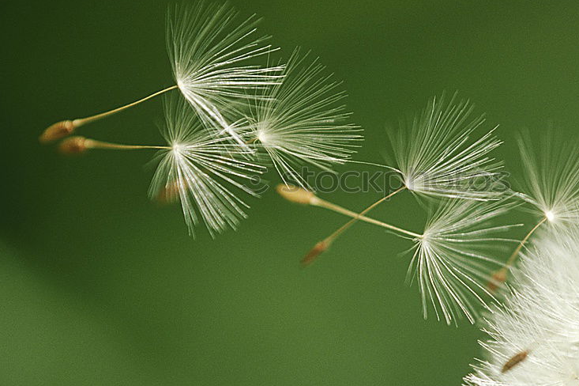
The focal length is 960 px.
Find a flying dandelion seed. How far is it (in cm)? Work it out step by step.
Position in the image: (204, 66)
Opposite edges: (41, 140), (266, 38)
Size in pixels = √((266 - 41)² + (140 - 38)²) = 247 px
Actual size ≈ 1.7 cm
Depth = focal length · actual size / size in pixels = 960 · 1.7 / 247 = 6.6 cm
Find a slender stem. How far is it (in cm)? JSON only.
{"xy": [359, 217], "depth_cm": 5.9}
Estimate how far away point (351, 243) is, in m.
0.09
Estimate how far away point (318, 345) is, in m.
0.09
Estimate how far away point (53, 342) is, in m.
0.08
